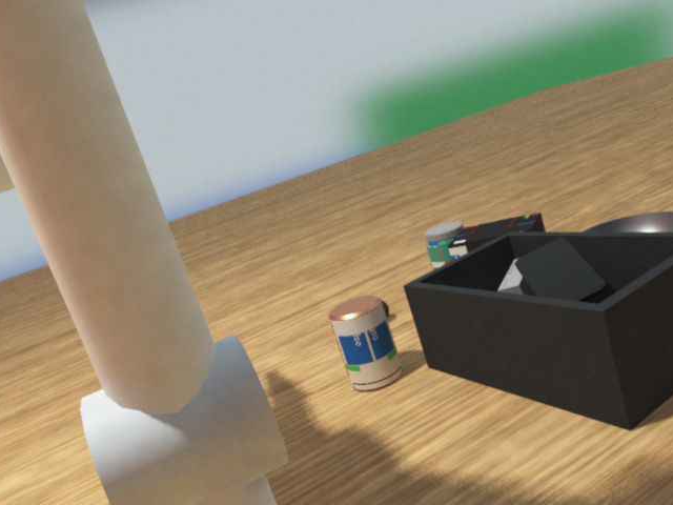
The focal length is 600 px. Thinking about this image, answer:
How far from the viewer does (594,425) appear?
0.569 metres

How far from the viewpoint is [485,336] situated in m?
0.675

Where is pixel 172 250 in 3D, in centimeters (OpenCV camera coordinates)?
(-10.5, -0.1, 38.8)

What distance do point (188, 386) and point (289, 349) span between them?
26.61 inches

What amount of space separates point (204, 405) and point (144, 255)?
3.98 inches

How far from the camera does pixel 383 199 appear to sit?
7.944 ft

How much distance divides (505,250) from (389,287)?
397mm

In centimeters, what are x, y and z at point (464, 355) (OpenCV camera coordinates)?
(15.5, 12.4, 72.4)

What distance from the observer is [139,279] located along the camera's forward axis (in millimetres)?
364

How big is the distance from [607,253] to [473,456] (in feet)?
1.014

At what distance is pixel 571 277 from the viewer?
667 millimetres

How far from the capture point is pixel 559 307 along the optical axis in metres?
0.562

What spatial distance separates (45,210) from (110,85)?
0.085m

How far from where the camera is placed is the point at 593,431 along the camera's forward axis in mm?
561

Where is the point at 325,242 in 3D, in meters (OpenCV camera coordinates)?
(-0.035, -0.032, 1.915)

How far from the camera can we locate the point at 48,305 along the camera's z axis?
249.7 cm

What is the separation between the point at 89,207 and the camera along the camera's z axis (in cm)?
34.9
